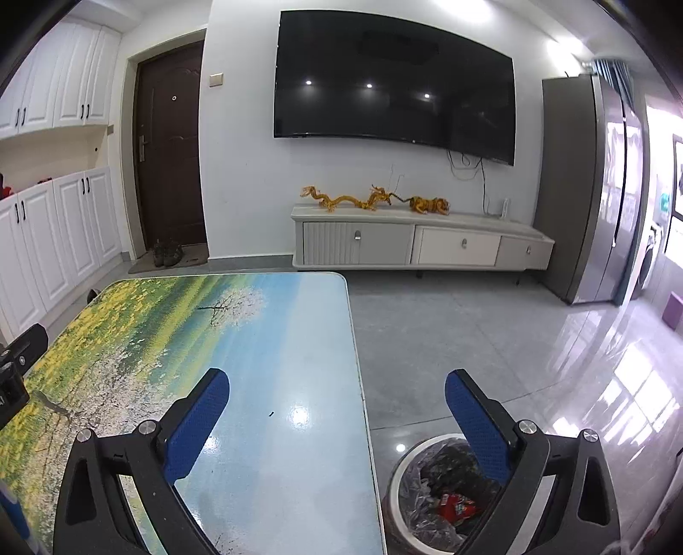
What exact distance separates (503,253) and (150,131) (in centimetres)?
305.1

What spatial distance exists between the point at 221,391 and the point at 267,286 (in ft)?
1.287

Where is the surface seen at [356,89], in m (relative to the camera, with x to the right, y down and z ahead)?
(0.106, -1.149, 1.115)

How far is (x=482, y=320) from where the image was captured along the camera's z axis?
1.218m

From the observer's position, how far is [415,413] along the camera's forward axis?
76.3 cm

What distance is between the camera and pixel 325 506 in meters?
0.162

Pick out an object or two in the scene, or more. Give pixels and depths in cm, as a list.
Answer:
- red wrapper (457, 506): 36.1 cm
- trash bin (399, 483): 33.8 cm

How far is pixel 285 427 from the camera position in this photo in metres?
0.232

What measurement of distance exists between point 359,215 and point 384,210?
8.11 inches

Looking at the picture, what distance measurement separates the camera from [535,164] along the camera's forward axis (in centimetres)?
142.0

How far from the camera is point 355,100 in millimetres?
1150

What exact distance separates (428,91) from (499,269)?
4.039ft

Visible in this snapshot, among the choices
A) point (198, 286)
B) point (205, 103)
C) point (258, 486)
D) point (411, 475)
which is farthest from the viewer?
point (205, 103)

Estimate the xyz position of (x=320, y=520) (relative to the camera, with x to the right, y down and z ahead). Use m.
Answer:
(-0.013, 0.175, 0.151)

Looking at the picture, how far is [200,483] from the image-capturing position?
0.542ft

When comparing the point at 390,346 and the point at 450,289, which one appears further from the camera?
the point at 450,289

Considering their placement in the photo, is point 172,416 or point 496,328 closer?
point 172,416

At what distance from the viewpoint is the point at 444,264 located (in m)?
1.469
